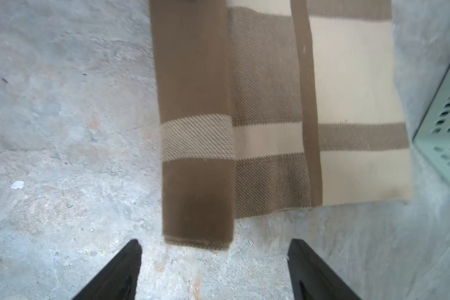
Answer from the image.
Prompt: What's the lateral misalignment of the shallow mint-green perforated plastic basket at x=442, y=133 relative to the jaws? Report lengths in inches.
Response: 10.9 inches to the right

Prompt: Suppose you drive the end effector forward by 10 inches. Would you still come up short of the cloth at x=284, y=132?
Response: Nope

Prompt: Is the cloth right of the gripper or left of it?
Response: Right

Prompt: how much further does the gripper need to advance to be level with the shallow mint-green perforated plastic basket
Report lengths in inches.
Response: 6.0 inches

